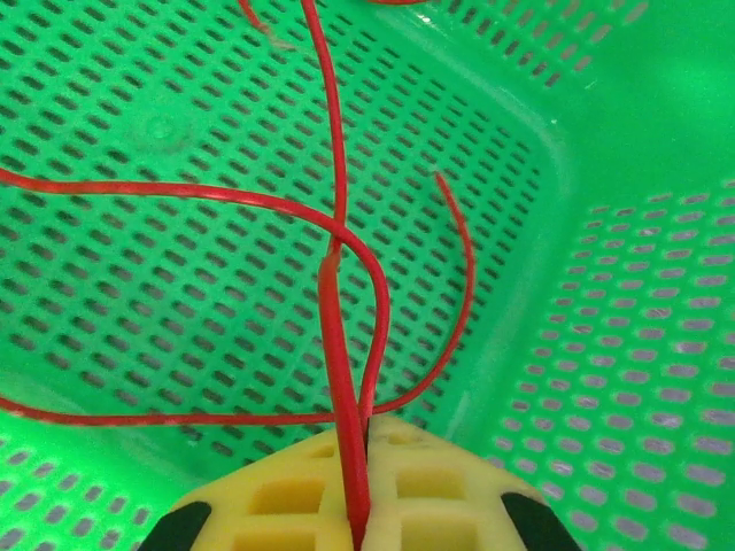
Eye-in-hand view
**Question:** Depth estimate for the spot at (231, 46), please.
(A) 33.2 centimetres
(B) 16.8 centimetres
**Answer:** (B) 16.8 centimetres

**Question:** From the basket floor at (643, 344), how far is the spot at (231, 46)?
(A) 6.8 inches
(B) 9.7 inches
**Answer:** (A) 6.8 inches

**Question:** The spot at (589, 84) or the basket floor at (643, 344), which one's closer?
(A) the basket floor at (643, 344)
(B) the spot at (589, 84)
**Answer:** (A) the basket floor at (643, 344)

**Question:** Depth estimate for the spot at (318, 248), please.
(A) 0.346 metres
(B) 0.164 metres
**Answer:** (B) 0.164 metres

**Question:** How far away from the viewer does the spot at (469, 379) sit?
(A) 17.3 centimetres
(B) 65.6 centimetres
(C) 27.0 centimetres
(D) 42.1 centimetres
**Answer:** (A) 17.3 centimetres

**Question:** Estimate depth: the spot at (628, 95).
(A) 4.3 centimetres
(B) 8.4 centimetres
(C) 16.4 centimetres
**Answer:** (C) 16.4 centimetres

